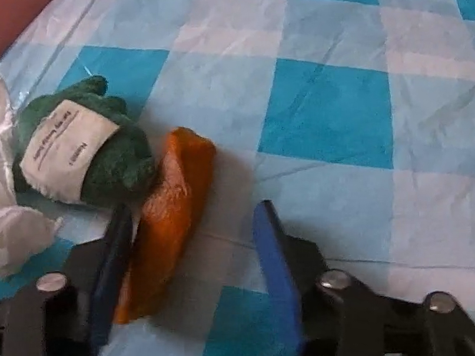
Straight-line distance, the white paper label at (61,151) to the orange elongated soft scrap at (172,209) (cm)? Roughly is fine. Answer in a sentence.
I'd say 5 cm.
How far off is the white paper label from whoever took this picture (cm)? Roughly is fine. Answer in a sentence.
The white paper label sits about 13 cm away.
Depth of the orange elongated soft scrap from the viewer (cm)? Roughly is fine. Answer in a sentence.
The camera is 12 cm from the orange elongated soft scrap.
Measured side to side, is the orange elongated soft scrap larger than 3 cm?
no
